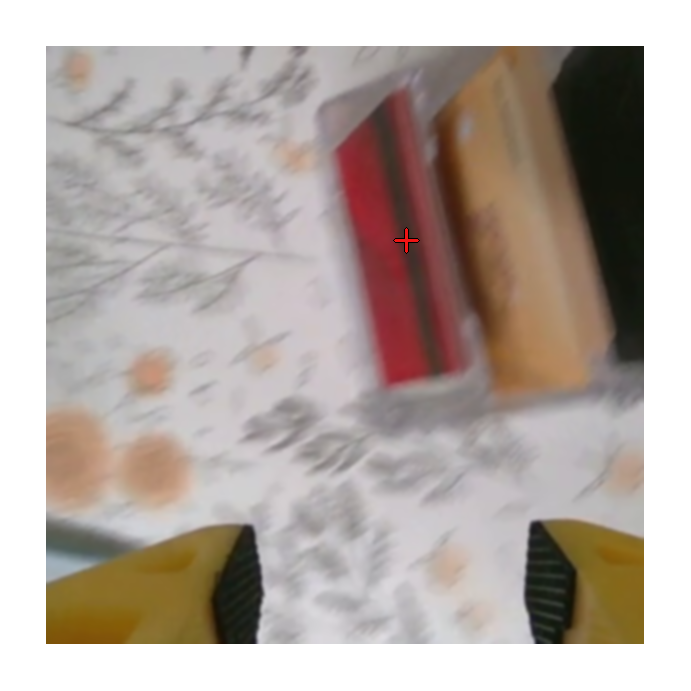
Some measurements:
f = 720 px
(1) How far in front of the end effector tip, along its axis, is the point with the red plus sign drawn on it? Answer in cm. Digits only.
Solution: 13.2
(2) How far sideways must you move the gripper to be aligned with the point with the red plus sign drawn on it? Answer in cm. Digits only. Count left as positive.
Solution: -0.6
